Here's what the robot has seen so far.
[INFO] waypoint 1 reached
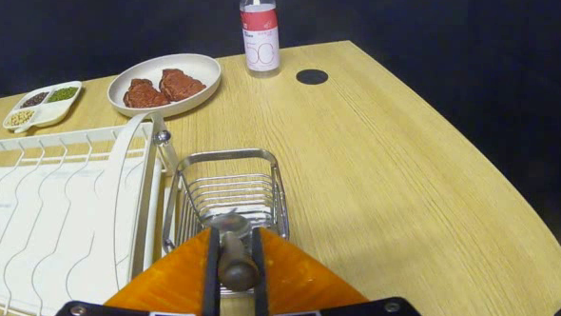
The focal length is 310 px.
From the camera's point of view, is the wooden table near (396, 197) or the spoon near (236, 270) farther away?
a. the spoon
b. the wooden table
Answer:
b
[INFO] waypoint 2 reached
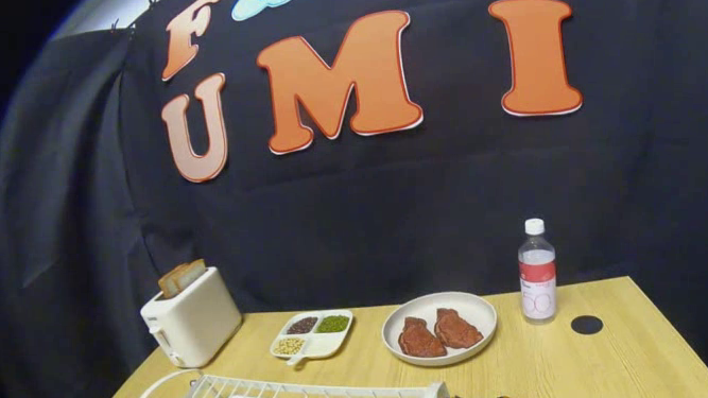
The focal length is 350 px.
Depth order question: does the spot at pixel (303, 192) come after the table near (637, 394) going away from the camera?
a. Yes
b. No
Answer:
a
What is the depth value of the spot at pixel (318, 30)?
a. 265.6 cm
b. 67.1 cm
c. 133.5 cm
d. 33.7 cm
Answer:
b
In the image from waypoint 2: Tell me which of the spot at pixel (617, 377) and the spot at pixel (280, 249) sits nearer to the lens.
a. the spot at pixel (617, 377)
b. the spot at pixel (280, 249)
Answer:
a
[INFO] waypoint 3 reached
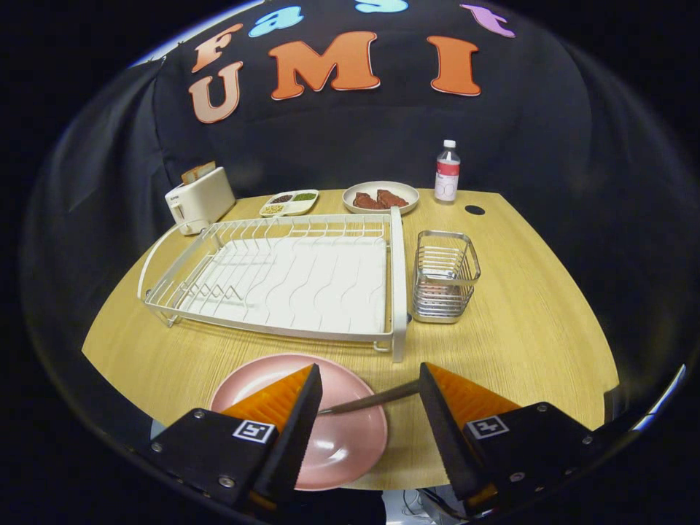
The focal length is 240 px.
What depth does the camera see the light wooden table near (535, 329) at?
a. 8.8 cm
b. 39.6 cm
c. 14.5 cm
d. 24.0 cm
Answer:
d
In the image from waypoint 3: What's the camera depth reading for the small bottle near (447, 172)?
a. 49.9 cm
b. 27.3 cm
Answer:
a
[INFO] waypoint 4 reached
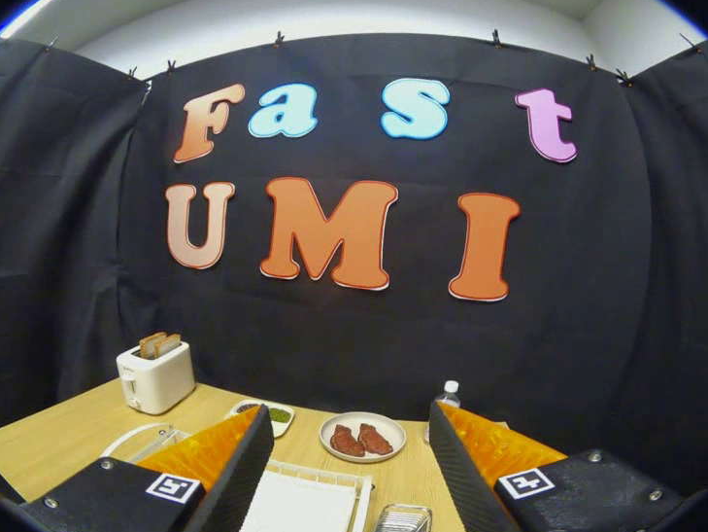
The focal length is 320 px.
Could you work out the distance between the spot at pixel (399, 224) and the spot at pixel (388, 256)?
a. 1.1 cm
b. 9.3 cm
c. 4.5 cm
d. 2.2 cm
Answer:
b
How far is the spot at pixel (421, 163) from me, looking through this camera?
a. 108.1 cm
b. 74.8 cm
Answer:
b
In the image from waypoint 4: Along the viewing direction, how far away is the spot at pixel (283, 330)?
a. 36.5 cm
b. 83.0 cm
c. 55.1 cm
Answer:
b
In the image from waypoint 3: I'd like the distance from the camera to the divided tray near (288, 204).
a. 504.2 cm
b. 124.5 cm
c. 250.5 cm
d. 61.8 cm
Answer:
d
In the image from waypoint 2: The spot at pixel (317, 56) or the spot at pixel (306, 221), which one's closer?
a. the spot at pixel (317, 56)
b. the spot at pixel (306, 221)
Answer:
a
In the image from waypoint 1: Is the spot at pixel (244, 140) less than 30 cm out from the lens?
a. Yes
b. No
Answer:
b
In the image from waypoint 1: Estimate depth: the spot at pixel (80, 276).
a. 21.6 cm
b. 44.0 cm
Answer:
a
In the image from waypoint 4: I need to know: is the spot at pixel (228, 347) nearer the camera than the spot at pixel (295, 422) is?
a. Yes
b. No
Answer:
b
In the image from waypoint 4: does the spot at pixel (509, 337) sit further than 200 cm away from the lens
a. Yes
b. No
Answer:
b
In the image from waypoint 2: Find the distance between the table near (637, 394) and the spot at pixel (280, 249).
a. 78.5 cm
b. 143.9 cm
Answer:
a
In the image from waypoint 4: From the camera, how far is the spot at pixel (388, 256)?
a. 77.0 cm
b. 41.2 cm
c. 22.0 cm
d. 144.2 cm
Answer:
a
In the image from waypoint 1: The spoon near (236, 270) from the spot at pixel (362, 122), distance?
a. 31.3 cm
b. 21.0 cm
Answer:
a
